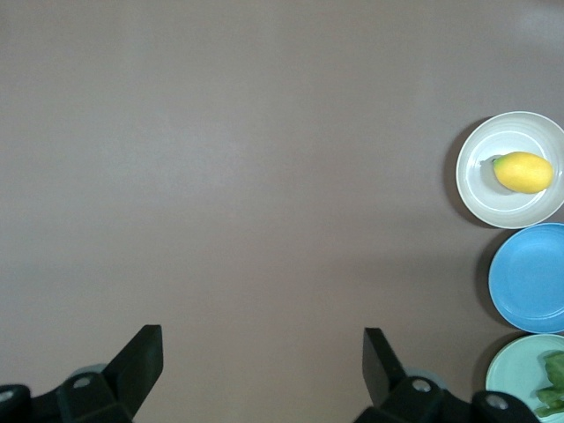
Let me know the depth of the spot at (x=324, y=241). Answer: 62.0 cm
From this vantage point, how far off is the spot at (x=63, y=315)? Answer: 65.3 cm
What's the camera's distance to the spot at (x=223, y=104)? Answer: 60.5 cm
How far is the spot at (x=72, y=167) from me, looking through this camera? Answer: 62.5 cm
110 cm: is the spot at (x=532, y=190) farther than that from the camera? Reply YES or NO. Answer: NO
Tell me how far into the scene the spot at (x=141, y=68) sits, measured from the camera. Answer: 60.4 cm
